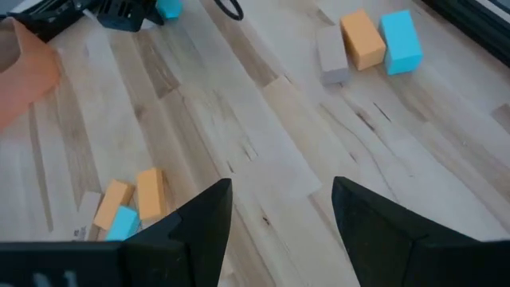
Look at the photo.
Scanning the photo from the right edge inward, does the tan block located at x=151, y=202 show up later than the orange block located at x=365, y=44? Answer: yes
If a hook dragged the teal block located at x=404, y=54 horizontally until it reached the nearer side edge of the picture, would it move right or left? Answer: right
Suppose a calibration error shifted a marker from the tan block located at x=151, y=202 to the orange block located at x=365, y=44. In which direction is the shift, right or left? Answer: right
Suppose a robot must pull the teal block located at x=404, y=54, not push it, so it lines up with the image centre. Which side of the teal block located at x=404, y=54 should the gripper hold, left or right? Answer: left
